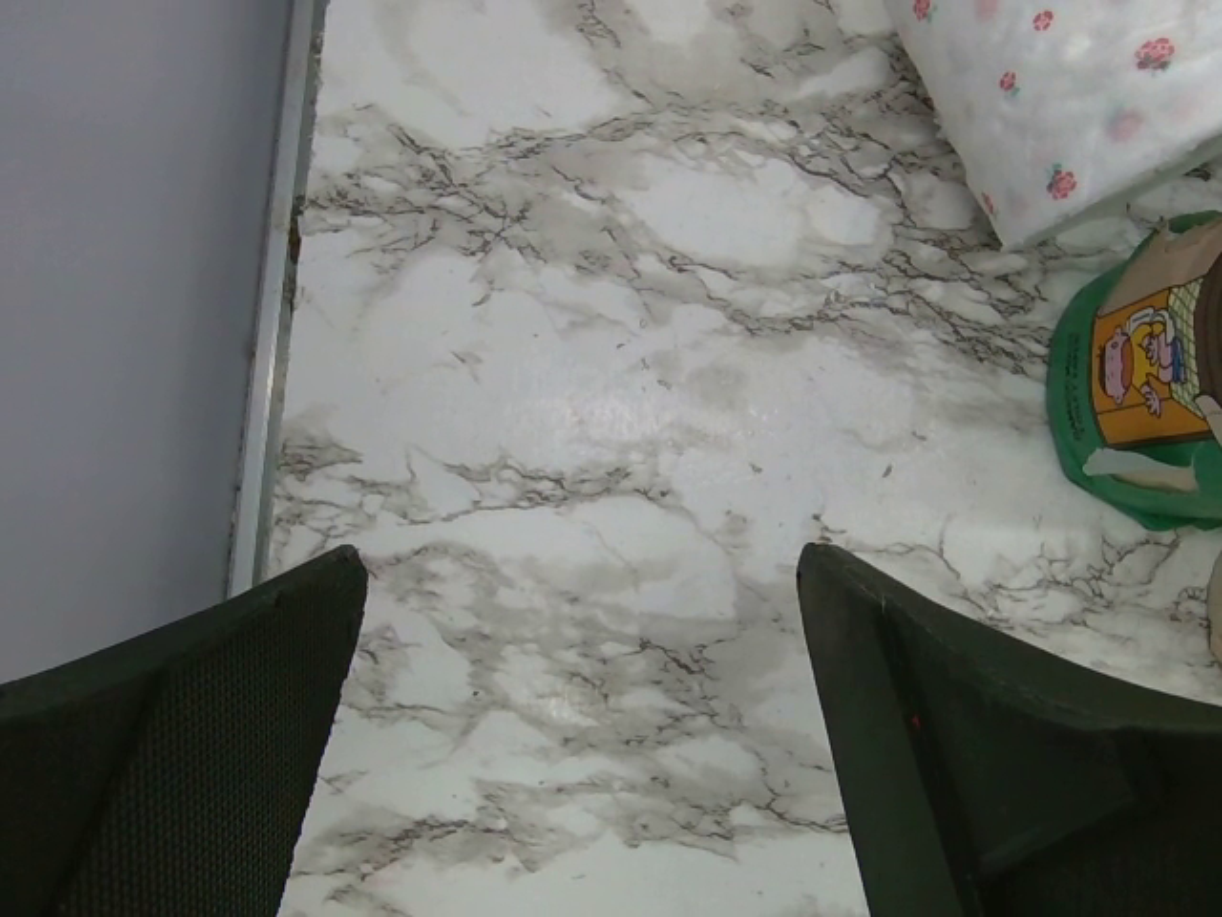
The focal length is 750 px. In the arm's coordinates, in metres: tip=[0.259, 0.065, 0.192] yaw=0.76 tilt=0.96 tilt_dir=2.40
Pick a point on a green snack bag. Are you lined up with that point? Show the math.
Green snack bag: pixel (1135, 363)
Going straight down, the gripper lands at: (639, 544)
Gap right in the image ≈ 0.170 m
Gap up in the image ≈ 0.060 m
Image right, in the arm's axes = (cos(yaw), sin(yaw)) = (cos(0.76), sin(0.76)) = (0.725, 0.689)
Image up, in the arm's axes = (-sin(yaw), cos(yaw)) = (-0.689, 0.725)
Move = gap right × image right + gap up × image up = 0.170 × (0.725, 0.689) + 0.060 × (-0.689, 0.725) = (0.082, 0.161) m
Target = tip + move = (0.259, 0.065) + (0.082, 0.161) = (0.341, 0.226) m
Distance to move = √(0.082² + 0.161²) = 0.181 m
Lined up (within 0.02 m)? 0.181 ≥ 0.02, so no
